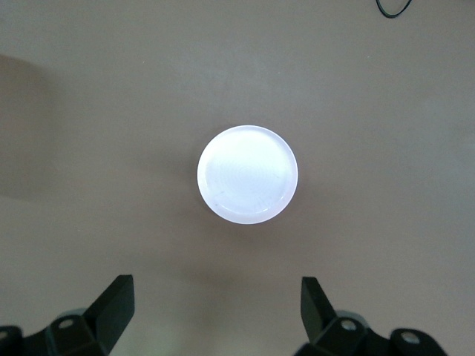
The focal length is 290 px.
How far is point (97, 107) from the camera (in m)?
0.525
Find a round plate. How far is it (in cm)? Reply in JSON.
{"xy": [248, 173], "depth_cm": 54.3}
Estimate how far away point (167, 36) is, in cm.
50.3
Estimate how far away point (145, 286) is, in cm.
59.4
